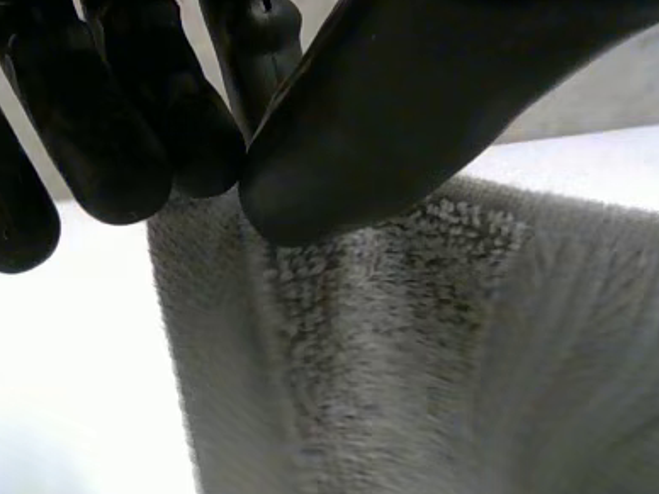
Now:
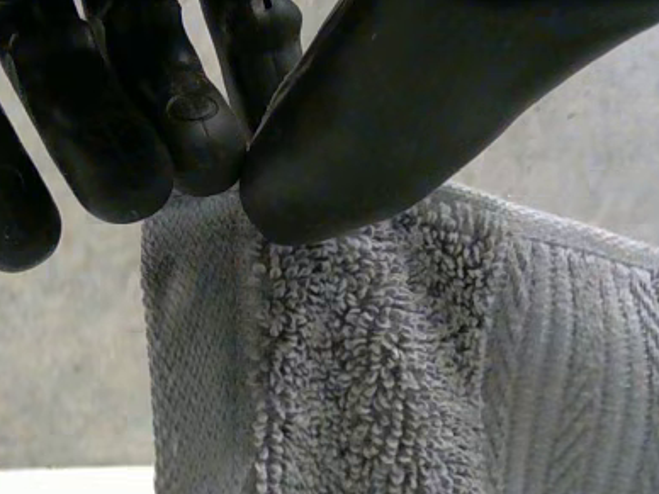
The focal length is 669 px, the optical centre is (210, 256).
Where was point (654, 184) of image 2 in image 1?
out of view
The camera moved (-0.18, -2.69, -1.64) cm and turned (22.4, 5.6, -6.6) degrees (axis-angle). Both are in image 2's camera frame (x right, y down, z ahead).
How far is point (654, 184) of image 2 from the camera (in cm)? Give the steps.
Match in image 1: out of view, so can't triangulate
Depth ~ 92.4 cm
